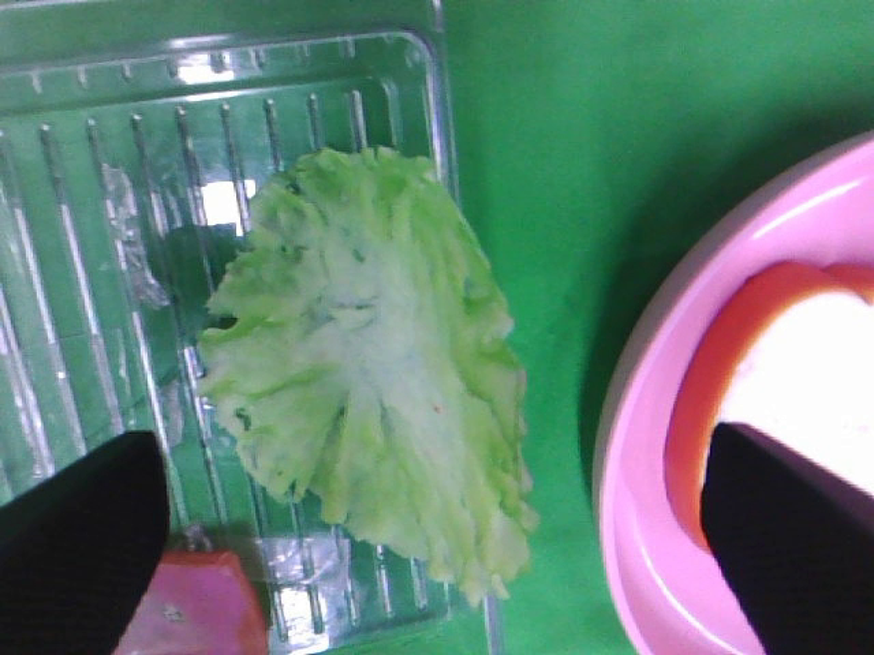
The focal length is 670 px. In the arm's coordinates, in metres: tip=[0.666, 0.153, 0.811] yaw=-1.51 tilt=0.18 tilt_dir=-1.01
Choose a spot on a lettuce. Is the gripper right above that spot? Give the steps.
Lettuce: at (365, 378)
Going straight down, the gripper lands at: (398, 369)
Offset right in the image: about -0.007 m
Offset up in the image: about -0.007 m
Image right, in the arm's axes = (cos(yaw), sin(yaw)) = (cos(-1.51), sin(-1.51)) = (0.061, -0.998)
Image up, in the arm's axes = (-sin(yaw), cos(yaw)) = (0.998, 0.061)
Move = offset right * image right + offset up * image up = -0.007 * (0.061, -0.998) + (-0.007) * (0.998, 0.061) = (-0.007, 0.007) m
New position = tip + move = (0.666, 0.153) + (-0.007, 0.007) = (0.659, 0.160) m
Length of the move = sqrt((-0.007)^2 + 0.007^2) = 0.010 m
Lined up (within 0.02 m)? 0.010 < 0.02, so yes
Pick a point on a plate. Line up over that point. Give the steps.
Plate: at (811, 217)
Going straight down, the gripper lands at: (398, 369)
Offset right in the image: about 0.121 m
Offset up in the image: about 0.035 m
Image right, in the arm's axes = (cos(yaw), sin(yaw)) = (cos(-1.51), sin(-1.51)) = (0.061, -0.998)
Image up, in the arm's axes = (-sin(yaw), cos(yaw)) = (0.998, 0.061)
Move = offset right * image right + offset up * image up = 0.121 * (0.061, -0.998) + 0.035 * (0.998, 0.061) = (0.042, -0.119) m
New position = tip + move = (0.666, 0.153) + (0.042, -0.119) = (0.708, 0.034) m
Length of the move = sqrt(0.042^2 + (-0.119)^2) = 0.126 m
Lined up already (within 0.02 m)? 0.126 >= 0.02, so no
